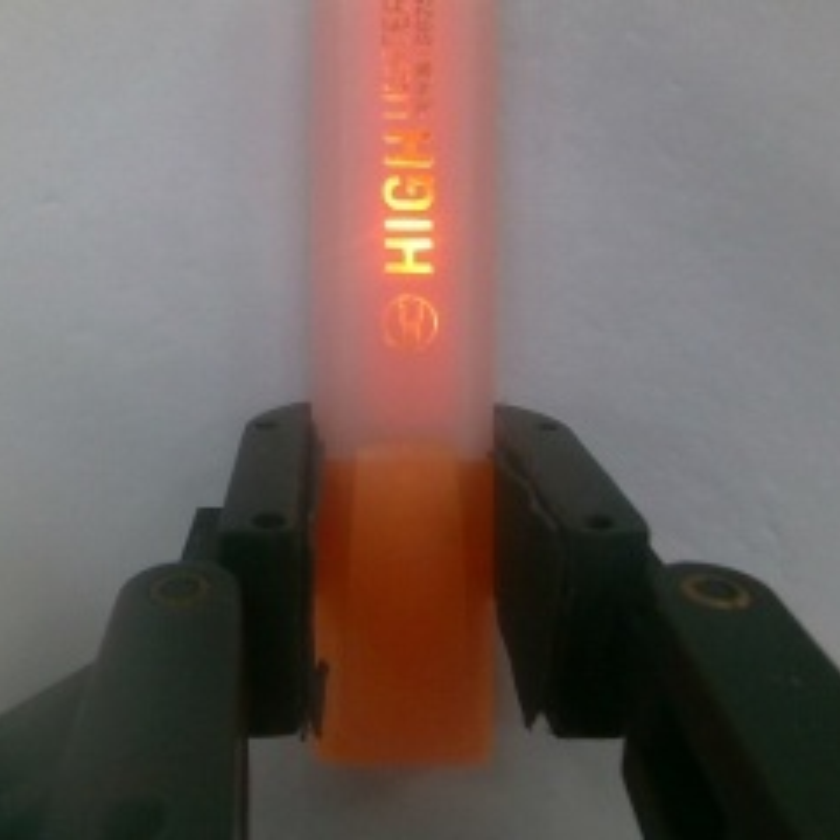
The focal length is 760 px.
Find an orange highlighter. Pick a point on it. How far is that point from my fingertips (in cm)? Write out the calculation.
Where the fingertips would meet: pixel (391, 462), depth: about 11.2 cm
Orange highlighter: pixel (400, 64), depth: about 8.1 cm
Forward = object depth - fingertip depth = 8.1 - 11.2 = -3.1 cm
Right of the fingertips: about -0.1 cm
Down from the fingertips: about -4.4 cm
Distance = sqrt(forward^2 + right^2 + down^2) = sqrt((-3.1)^2 + (-0.1)^2 + (-4.4)^2) = 5.4 cm
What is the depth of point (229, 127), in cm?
11.1
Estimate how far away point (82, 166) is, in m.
0.11
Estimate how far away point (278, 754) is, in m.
0.11
